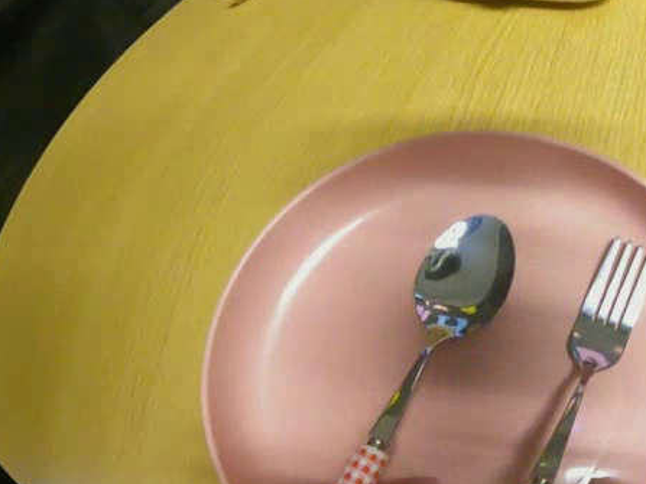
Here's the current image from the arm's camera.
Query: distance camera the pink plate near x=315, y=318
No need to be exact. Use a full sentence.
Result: The distance from the camera to the pink plate near x=315, y=318 comes out to 0.19 m.
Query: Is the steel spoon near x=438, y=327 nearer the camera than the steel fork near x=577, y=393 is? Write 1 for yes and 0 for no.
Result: 0
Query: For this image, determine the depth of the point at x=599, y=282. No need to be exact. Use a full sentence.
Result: The point at x=599, y=282 sits 0.15 m from the camera.
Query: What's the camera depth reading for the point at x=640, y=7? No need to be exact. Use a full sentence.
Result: Looking through the camera, the point at x=640, y=7 is about 0.23 m away.
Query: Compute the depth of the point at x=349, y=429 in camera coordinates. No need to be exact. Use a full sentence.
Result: From the lens, the point at x=349, y=429 is about 0.16 m away.
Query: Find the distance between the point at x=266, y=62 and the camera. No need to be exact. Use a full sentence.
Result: The point at x=266, y=62 is at a depth of 0.32 m.
